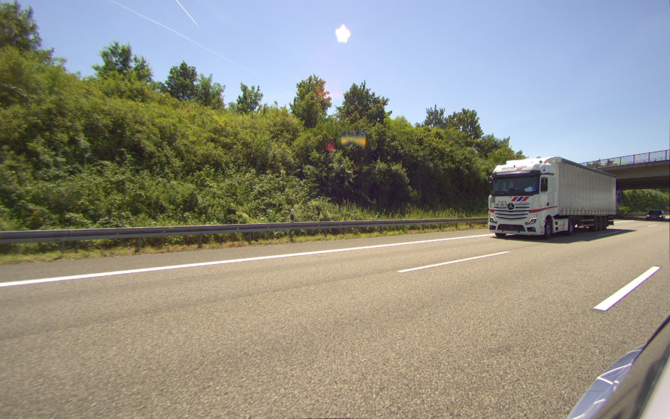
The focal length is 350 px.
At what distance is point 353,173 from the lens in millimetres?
23137

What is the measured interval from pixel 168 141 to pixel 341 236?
10.6 m

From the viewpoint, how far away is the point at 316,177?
21.1 meters

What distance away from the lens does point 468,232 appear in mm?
19392

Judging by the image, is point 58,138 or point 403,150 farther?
point 403,150

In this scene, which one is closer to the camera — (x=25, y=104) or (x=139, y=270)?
(x=139, y=270)

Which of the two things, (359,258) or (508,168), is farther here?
(508,168)

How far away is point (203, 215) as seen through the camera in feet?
49.9

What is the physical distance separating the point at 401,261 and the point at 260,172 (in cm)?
1361

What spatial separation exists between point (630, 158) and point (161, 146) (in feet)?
195

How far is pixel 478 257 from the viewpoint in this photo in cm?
999

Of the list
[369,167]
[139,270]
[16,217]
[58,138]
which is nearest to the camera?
[139,270]

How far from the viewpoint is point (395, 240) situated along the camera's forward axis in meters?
15.1

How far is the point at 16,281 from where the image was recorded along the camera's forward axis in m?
6.96

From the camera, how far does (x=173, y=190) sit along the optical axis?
50.4 ft

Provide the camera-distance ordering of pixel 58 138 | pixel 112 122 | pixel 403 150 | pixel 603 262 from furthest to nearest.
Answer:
pixel 403 150 > pixel 112 122 > pixel 58 138 > pixel 603 262

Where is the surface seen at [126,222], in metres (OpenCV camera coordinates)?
(-7.52, 0.61, 12.79)

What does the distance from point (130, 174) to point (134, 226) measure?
2625 millimetres

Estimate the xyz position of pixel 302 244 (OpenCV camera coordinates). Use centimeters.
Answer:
(-108, 143, 1311)

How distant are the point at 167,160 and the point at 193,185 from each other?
2.80m

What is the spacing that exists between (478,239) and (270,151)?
43.0ft

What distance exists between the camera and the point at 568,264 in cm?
885

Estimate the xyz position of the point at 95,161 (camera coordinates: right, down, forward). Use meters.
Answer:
(-10.69, -1.94, 15.76)
